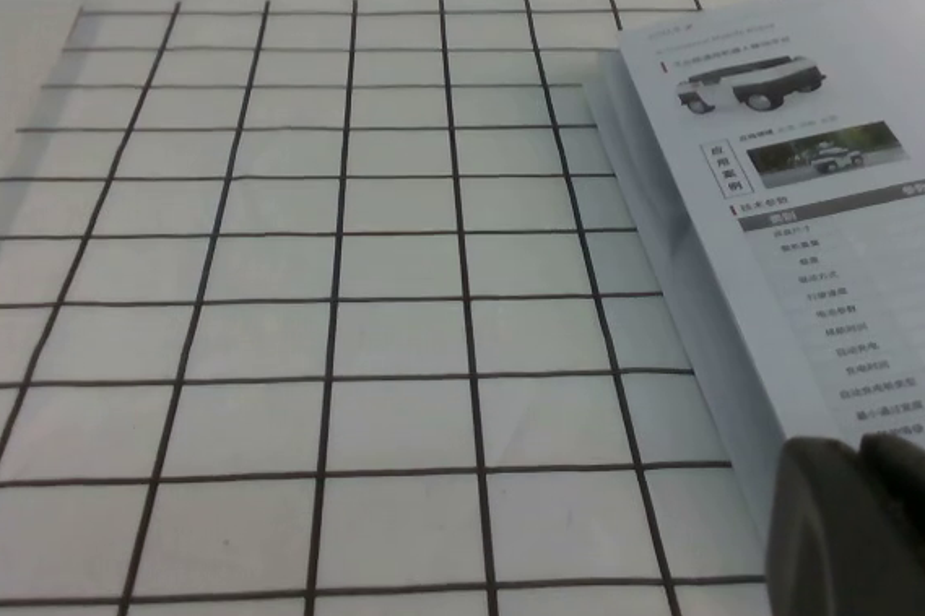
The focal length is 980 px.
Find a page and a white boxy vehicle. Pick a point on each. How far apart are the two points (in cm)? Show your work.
Page: at (821, 124), depth ≈ 39.9 cm
White boxy vehicle: at (759, 85), depth ≈ 42.5 cm
Difference across the image ≈ 2.7 cm
Depth difference = 42.5 − 39.9 = 2.6 cm
Straight-line distance = √(difference across the image² + depth difference²) = √(2.7² + 2.6²) = 3.7 cm
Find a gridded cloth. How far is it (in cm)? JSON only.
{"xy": [319, 360], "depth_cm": 34.1}
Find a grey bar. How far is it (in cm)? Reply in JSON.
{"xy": [919, 189], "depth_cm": 36.2}
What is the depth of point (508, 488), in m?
0.299
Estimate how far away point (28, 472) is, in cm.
30.2
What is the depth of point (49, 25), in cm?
53.5
